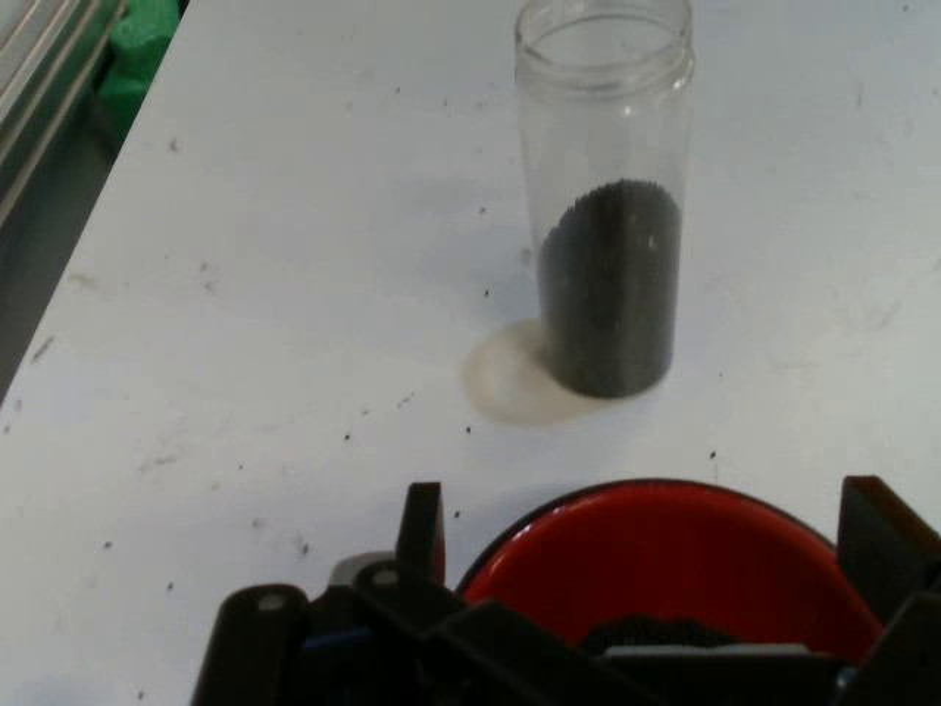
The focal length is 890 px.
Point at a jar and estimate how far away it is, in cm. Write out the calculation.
Position in the image: (625, 265)
Opposite edges: (528, 198), (682, 198)
Size in pixels = 682 - 528 = 154 px
Real size ~ 6.1 cm
Depth = focal length * real size / size in pixels = 890 * 6.1 / 154 = 35.3 cm
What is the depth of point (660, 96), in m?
0.308
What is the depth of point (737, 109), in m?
0.566
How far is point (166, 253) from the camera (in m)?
0.554
